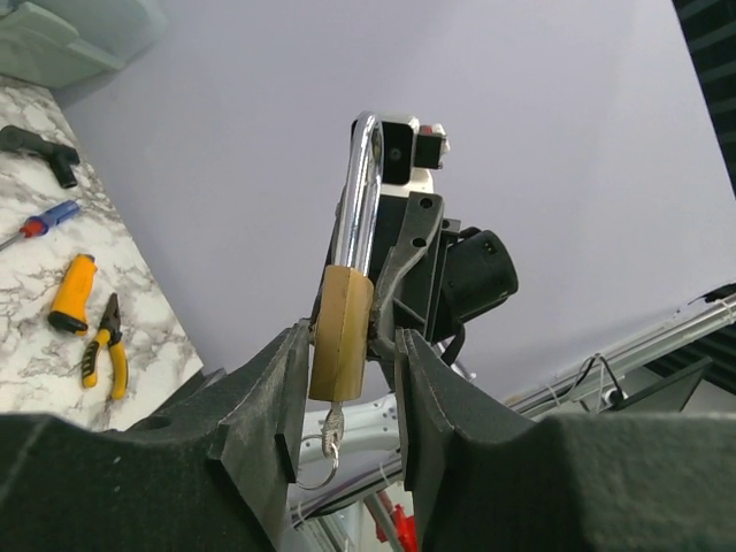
<question>Say the depth of the surface at (246, 131).</question>
<answer>742 mm</answer>
<question>From the camera, how far is the surface at (472, 90)?</question>
<answer>728 mm</answer>
<question>Identify the one closer to the camera: the surface at (45, 240) or the surface at (239, 434).</question>
<answer>the surface at (239, 434)</answer>
<question>Report the point-to-point distance between the surface at (472, 90) and the surface at (559, 369).</question>
<answer>506 mm</answer>
<question>Is the surface at (621, 81) more than 1000 mm from where the picture was taken?</question>
<answer>no</answer>
<question>So how far is the surface at (515, 89) from the surface at (45, 240)?</question>
<answer>705 mm</answer>
<question>need distance the surface at (621, 81) to the surface at (246, 131)</question>
<answer>618 mm</answer>
